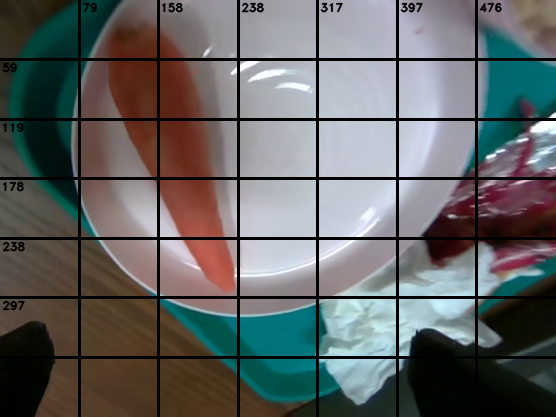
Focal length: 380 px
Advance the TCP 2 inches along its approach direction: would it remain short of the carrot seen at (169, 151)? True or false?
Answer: true
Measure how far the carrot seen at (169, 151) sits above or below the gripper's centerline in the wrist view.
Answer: 1 inch up.
